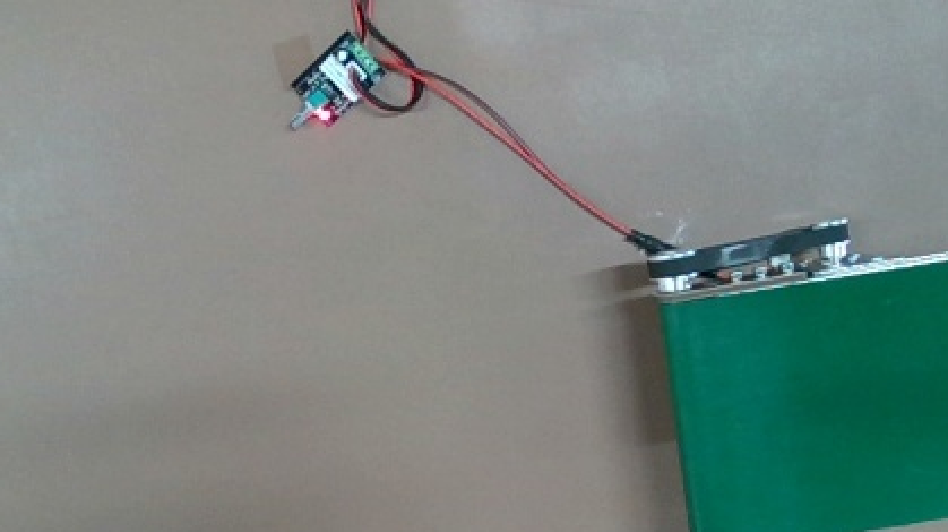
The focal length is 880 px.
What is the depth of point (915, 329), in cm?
48.1
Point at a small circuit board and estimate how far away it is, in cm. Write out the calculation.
Position in the image: (345, 71)
Opposite edges: (290, 125), (368, 52)
Size in the image = sqrt((368 - 290)^2 + (125 - 52)^2) = 107 px
True size ≈ 6.5 cm
Distance from the camera = focal length * true size / size in the image = 880 * 6.5 / 107 = 53.5 cm
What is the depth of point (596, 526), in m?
0.577
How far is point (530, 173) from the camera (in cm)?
54.9
